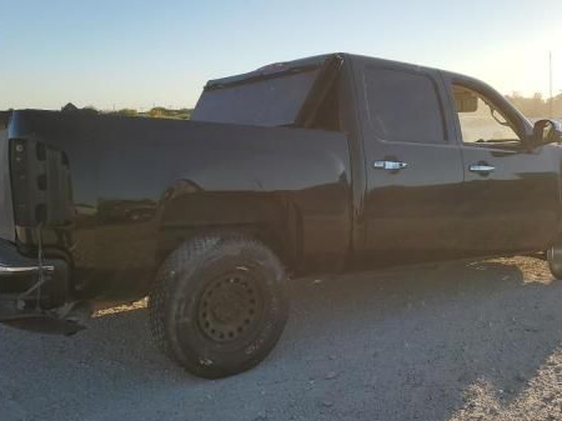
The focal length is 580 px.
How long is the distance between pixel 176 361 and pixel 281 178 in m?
1.22

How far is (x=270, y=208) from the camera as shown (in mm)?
3590

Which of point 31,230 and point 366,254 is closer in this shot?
point 31,230

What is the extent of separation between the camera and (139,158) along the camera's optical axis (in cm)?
294

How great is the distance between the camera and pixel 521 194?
4.79 m

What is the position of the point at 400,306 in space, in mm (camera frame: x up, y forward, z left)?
(-780, 4620, -967)

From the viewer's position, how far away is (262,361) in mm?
3518

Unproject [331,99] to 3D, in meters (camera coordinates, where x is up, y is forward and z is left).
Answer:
(0.75, 3.92, -0.34)

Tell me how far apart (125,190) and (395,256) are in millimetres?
2016

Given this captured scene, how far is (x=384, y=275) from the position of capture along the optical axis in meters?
5.52

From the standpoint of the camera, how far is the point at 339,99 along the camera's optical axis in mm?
3888

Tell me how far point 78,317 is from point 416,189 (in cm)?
240

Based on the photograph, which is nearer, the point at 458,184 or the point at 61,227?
the point at 61,227

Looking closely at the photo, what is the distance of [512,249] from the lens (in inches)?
191

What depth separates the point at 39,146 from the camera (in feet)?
8.97

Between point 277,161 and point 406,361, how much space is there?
1.45 metres

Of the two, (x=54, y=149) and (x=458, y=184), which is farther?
(x=458, y=184)

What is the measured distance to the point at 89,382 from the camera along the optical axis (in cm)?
331

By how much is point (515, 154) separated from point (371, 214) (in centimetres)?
172

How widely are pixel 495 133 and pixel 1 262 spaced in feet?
12.9

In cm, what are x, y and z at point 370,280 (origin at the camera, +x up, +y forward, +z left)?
(-67, 543, -85)

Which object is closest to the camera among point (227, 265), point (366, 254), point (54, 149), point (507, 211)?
point (54, 149)

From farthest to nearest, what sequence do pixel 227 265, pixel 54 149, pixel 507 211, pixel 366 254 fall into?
pixel 507 211 > pixel 366 254 > pixel 227 265 > pixel 54 149
